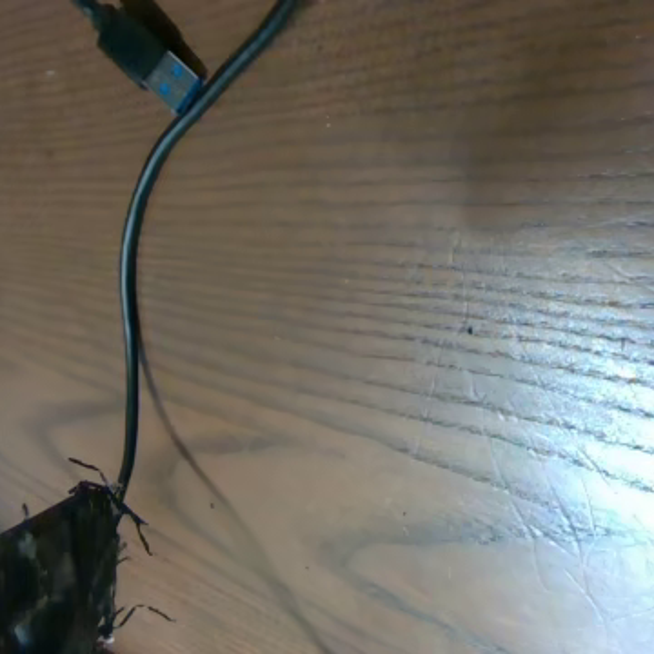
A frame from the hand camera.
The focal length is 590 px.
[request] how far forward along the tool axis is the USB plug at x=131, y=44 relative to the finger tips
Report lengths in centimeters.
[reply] 10.6 cm in the pointing direction.
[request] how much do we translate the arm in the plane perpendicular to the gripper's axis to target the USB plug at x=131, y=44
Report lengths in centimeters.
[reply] Move 7.4 cm left and 7.4 cm up.
